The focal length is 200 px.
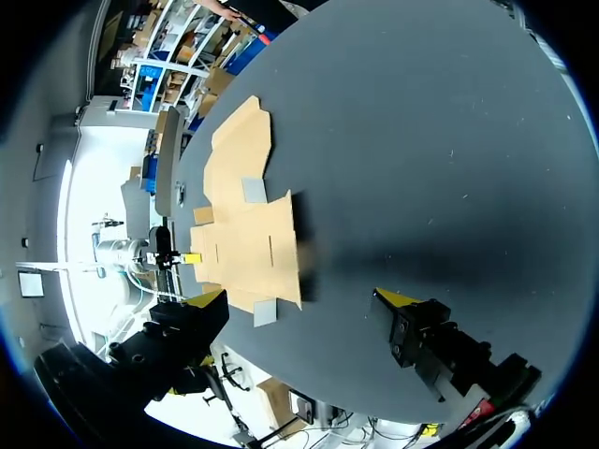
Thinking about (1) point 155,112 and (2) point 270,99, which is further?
(1) point 155,112

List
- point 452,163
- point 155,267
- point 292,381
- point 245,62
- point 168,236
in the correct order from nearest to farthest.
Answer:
point 452,163
point 292,381
point 155,267
point 168,236
point 245,62

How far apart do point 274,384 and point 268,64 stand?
61.17 inches

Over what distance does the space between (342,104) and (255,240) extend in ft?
0.704

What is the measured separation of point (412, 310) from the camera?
73 mm

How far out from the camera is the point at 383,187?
16.9cm

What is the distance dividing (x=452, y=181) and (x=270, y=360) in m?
0.374

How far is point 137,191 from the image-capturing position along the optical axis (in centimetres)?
228.4

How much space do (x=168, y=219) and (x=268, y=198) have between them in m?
1.424

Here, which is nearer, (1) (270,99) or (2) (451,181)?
(2) (451,181)

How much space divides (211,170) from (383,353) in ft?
1.586

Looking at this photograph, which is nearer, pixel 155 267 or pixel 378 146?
pixel 378 146

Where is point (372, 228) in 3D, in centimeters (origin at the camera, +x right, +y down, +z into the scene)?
(6.7, 0.4, 17.8)

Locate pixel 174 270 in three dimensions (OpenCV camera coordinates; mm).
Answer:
(-966, 350, 1248)

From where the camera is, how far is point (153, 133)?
2.428 m

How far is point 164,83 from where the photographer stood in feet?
6.748

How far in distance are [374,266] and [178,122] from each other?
2613 mm

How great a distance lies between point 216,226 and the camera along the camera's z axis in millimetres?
374

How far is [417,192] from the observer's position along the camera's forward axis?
14.7 centimetres

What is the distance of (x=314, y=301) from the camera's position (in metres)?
0.226

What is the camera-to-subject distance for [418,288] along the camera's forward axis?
14.5 cm

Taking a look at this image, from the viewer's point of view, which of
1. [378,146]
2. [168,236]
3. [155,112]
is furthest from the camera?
[155,112]

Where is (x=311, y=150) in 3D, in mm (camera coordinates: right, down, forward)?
(12, -91, 228)
